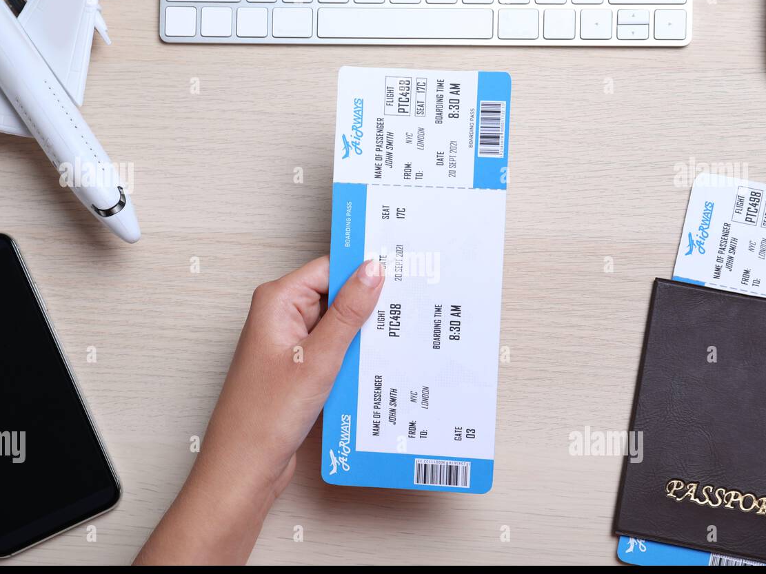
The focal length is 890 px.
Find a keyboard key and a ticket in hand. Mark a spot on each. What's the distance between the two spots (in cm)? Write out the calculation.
Keyboard key: at (405, 23), depth ≈ 47.9 cm
Ticket in hand: at (429, 278), depth ≈ 44.3 cm
Difference in the image plane ≈ 13.8 cm
Depth difference = 47.9 - 44.3 = 3.6 cm
Straight-line distance = sqrt(difference in the image plane^2 + depth difference^2) = sqrt(13.8^2 + 3.6^2) = 14.3 cm
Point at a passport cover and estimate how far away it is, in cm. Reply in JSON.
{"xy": [727, 422], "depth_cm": 47.6}
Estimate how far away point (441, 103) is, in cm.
44.4
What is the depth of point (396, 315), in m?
0.445
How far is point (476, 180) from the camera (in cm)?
44.3
